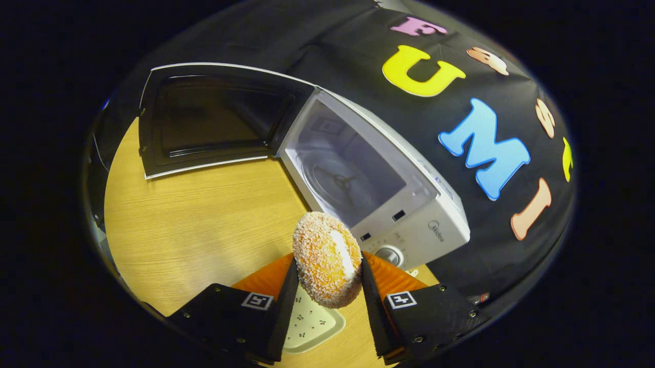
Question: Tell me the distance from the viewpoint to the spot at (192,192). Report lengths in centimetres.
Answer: Roughly 23.1 cm from the viewpoint.

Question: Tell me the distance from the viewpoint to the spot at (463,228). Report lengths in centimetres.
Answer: Roughly 14.8 cm from the viewpoint.

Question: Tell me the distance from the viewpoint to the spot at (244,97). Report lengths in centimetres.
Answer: Roughly 21.3 cm from the viewpoint.

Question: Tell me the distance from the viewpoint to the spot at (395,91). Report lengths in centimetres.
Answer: Roughly 47.7 cm from the viewpoint.

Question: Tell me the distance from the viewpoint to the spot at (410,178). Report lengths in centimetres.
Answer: Roughly 20.2 cm from the viewpoint.

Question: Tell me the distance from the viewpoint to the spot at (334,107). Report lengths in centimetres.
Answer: Roughly 27.5 cm from the viewpoint.

